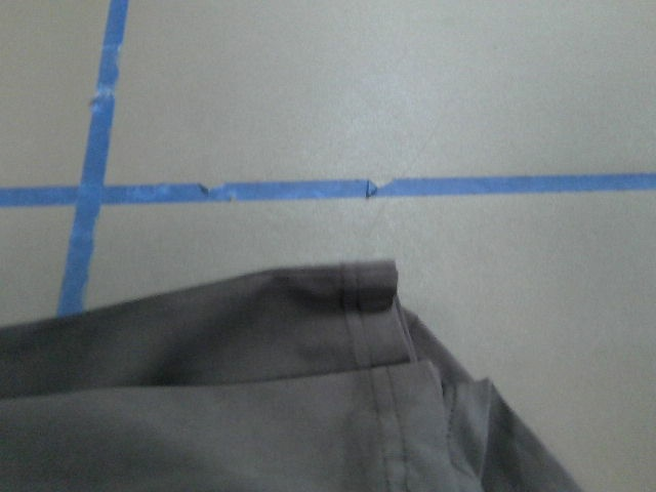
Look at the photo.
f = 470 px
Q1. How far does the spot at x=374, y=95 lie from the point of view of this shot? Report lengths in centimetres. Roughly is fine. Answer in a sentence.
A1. The estimated depth of the spot at x=374, y=95 from the camera is 26 centimetres.

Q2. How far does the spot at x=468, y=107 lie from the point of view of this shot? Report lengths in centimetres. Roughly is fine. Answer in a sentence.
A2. The estimated depth of the spot at x=468, y=107 from the camera is 26 centimetres.

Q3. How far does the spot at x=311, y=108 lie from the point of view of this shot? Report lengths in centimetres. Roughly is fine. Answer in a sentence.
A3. The estimated depth of the spot at x=311, y=108 from the camera is 25 centimetres.

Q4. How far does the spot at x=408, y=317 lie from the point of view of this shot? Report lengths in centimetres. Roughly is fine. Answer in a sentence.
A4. The estimated depth of the spot at x=408, y=317 from the camera is 20 centimetres.

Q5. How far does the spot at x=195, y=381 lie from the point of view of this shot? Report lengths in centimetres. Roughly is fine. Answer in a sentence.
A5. The estimated depth of the spot at x=195, y=381 from the camera is 18 centimetres.

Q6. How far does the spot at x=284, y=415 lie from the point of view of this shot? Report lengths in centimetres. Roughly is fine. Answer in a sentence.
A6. The estimated depth of the spot at x=284, y=415 from the camera is 17 centimetres.

